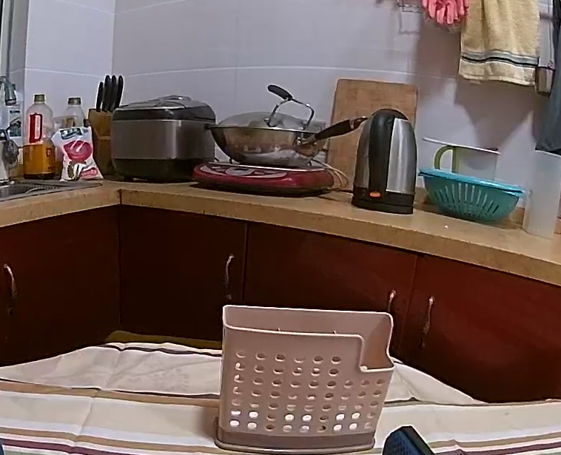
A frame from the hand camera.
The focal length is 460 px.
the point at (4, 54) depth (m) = 1.38
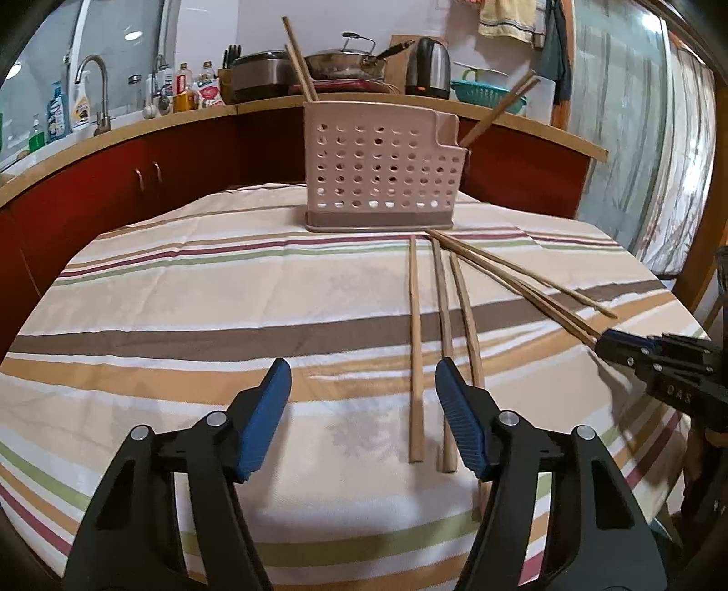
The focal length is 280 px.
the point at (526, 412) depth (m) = 0.14
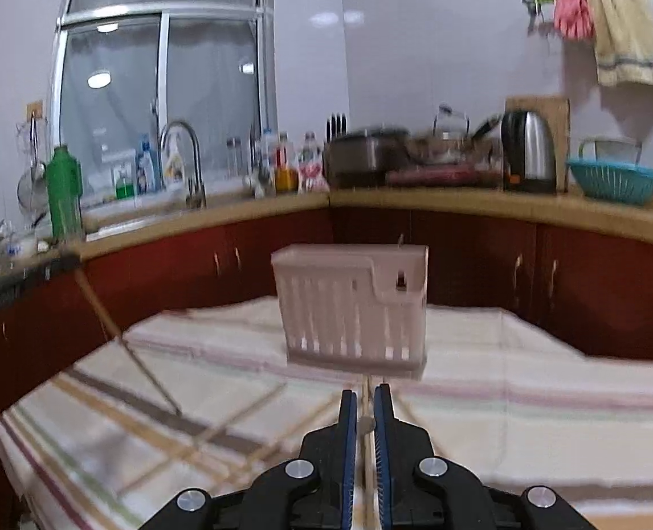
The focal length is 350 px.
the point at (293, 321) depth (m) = 0.44
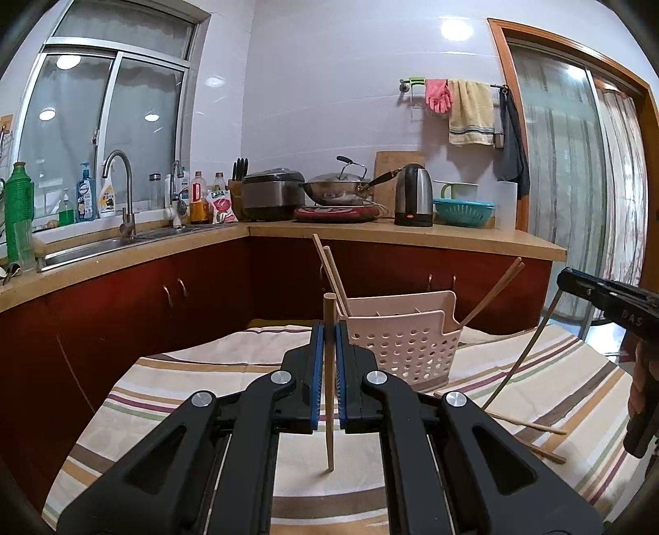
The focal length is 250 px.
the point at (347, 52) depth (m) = 1.13
